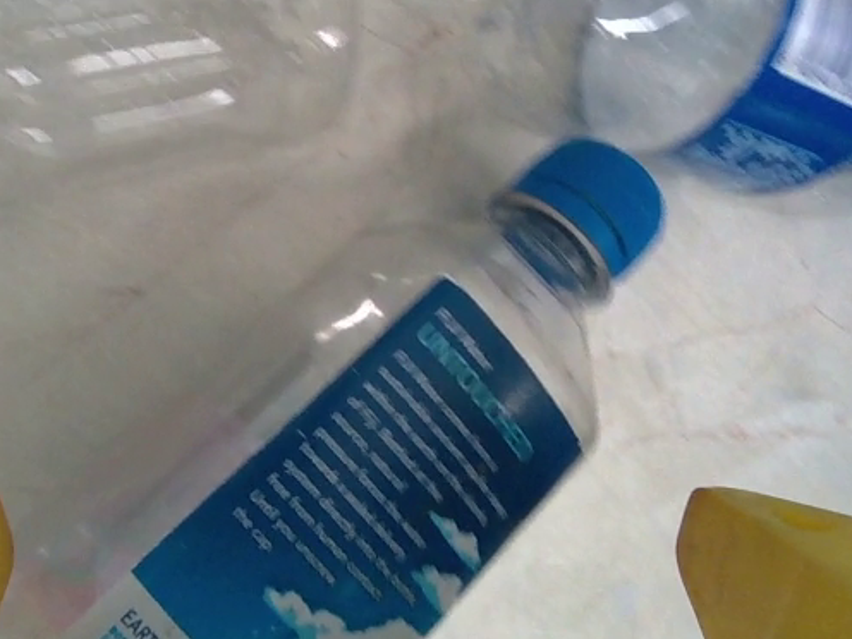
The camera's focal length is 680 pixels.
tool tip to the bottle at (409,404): 19 millimetres
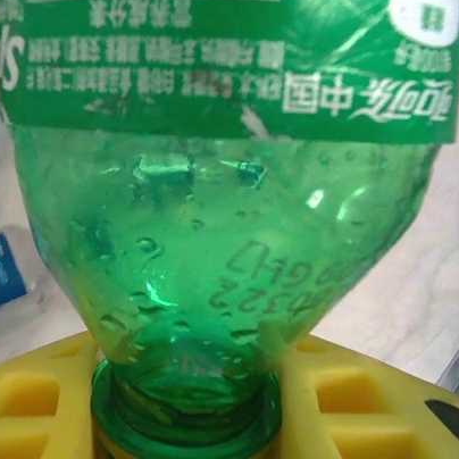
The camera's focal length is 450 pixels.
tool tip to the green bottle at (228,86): 63 millimetres
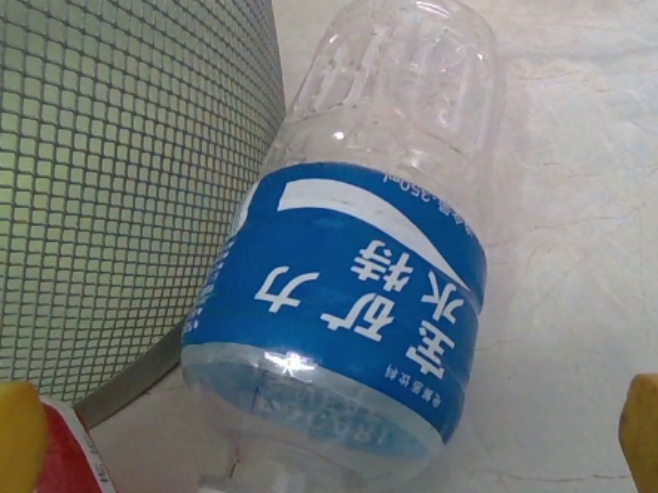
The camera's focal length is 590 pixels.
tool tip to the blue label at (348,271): 28 millimetres
